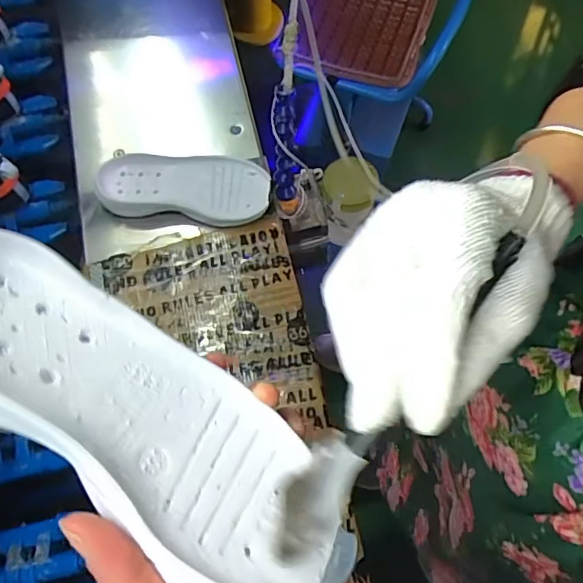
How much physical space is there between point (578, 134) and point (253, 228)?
39.2 centimetres

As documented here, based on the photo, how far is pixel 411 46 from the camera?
103.5 cm

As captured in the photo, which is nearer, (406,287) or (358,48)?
(406,287)

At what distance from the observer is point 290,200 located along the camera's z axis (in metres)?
0.613

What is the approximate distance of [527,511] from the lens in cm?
33.6

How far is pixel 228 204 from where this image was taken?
62.1cm

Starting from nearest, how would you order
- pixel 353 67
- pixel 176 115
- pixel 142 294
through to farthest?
pixel 142 294 → pixel 353 67 → pixel 176 115

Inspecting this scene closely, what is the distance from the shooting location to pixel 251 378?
0.559 meters

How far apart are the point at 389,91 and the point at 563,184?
83.7cm

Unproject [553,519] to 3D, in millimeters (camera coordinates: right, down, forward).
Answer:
(158, 137, 308)

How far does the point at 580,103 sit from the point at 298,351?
0.358 meters

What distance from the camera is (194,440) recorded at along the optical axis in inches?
9.32

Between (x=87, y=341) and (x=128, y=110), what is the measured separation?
157.7 centimetres

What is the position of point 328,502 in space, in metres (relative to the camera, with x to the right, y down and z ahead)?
(0.016, 0.089, 0.217)

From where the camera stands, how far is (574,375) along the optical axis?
1.012 feet

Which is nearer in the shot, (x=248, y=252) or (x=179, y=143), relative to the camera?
(x=248, y=252)

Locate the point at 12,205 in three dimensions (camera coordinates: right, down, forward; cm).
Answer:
(-35.7, -11.0, 65.5)

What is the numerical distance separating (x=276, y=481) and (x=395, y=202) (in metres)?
0.142

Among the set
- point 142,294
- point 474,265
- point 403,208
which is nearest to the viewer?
point 474,265

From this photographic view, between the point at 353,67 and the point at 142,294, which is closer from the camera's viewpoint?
the point at 142,294

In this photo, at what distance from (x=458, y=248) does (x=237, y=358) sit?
397 millimetres

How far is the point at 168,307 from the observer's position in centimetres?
59.1

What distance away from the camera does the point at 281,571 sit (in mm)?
213
